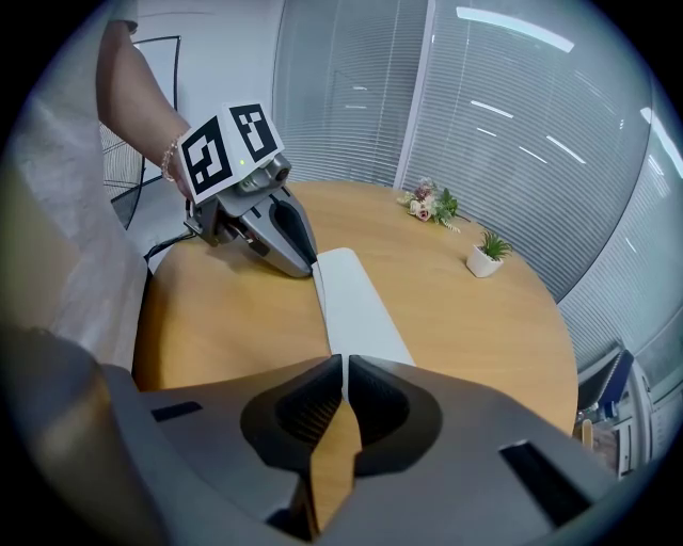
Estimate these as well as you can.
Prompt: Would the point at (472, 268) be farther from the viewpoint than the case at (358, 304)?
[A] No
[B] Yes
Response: B

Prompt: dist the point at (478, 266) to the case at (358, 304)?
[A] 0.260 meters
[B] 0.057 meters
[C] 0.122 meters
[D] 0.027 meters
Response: A

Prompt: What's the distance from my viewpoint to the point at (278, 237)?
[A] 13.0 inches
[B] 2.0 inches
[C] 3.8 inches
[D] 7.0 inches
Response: D

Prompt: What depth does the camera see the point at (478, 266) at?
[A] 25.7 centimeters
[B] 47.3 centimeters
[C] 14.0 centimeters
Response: A

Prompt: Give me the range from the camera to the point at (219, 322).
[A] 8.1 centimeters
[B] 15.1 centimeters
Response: B

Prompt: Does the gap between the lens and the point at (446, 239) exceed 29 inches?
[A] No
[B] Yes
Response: A

